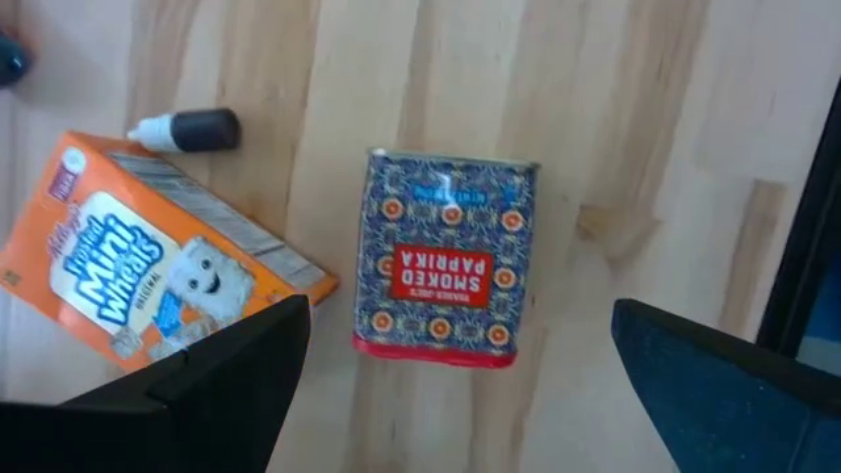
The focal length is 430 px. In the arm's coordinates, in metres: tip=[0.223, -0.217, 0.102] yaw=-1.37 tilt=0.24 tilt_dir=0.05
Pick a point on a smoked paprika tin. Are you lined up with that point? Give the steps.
Smoked paprika tin: at (448, 205)
Where the gripper would land: (447, 276)
Offset right in the image ≈ 0.000 m
Offset up in the image ≈ 0.026 m
Image right, in the arm's axes = (cos(yaw), sin(yaw)) = (cos(-1.37), sin(-1.37)) = (0.199, -0.980)
Image up, in the arm's axes = (-sin(yaw), cos(yaw)) = (0.980, 0.199)
Move = offset right · image right + offset up · image up = 0.000 · (0.199, -0.980) + 0.026 · (0.980, 0.199) = (0.025, 0.005) m
Target = tip + move = (0.223, -0.217) + (0.025, 0.005) = (0.248, -0.212) m
Length of the move = √(0.025² + 0.005²) = 0.025 m
Lined up (within 0.02 m)? 0.025 ≥ 0.02, so no
